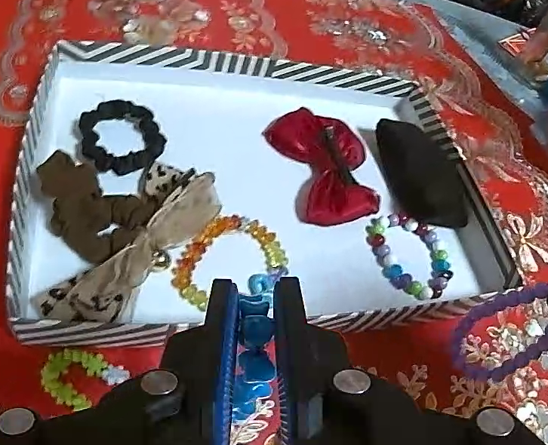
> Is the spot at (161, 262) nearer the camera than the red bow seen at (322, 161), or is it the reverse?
The spot at (161, 262) is closer.
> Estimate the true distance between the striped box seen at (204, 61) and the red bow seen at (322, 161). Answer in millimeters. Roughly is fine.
Best guess: 125 mm.
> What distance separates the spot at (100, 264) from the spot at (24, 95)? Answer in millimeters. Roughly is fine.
Around 167 mm.
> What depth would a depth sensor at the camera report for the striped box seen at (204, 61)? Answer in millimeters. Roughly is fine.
The camera is 354 mm from the striped box seen at (204, 61).
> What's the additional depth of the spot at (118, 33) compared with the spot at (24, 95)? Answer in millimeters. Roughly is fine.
That's about 78 mm.
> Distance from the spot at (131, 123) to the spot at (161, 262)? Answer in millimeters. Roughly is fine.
It comes to 122 mm.
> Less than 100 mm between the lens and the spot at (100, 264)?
No.
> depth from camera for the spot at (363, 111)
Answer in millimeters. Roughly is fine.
Roughly 421 mm from the viewpoint.
